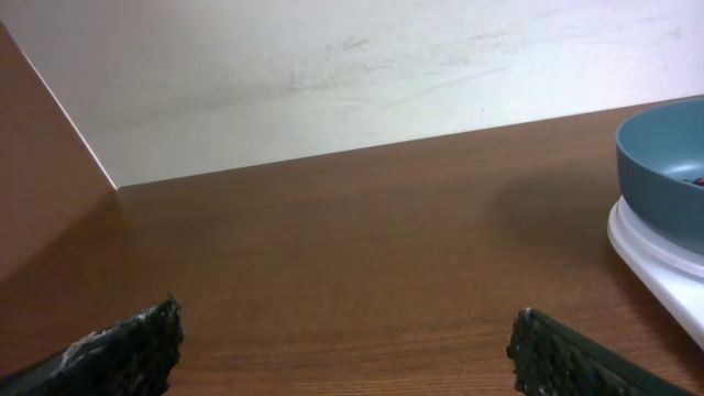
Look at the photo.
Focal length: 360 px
Q: From fingertips to the scale at (668, 267), what's the distance?
A: Around 286 mm
Q: How far must I push the gripper forward so the fingertips line up with the bowl at (661, 133)?
A: Around 236 mm
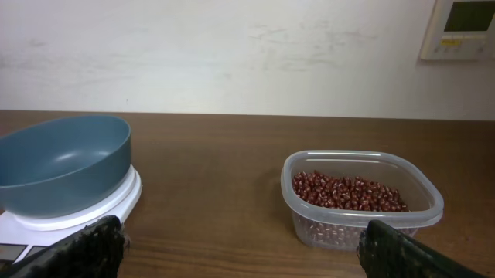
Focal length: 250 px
Q: From fingertips to the white scale at (28, 234), what's the distance?
A: Around 321 mm
Q: How far must I push the gripper forward so the fingertips line up with the bowl at (66, 155)?
A: Around 254 mm
